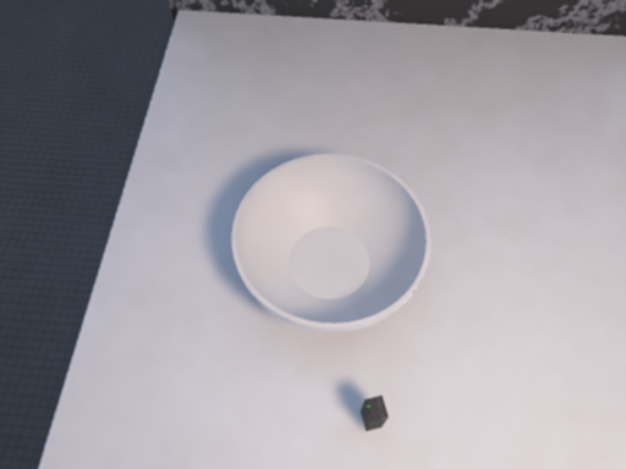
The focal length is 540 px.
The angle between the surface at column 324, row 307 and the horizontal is 31 degrees.
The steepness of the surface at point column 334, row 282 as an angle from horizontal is 0 degrees.
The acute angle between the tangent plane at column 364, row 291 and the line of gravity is 61 degrees.
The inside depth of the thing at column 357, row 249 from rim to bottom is 6.0 cm.
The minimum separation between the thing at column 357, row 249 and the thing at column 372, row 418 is 5.8 cm.
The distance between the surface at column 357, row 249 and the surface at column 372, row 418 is 18.3 cm.
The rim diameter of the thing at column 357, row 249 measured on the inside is 17.6 cm.
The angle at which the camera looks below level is 61 degrees.
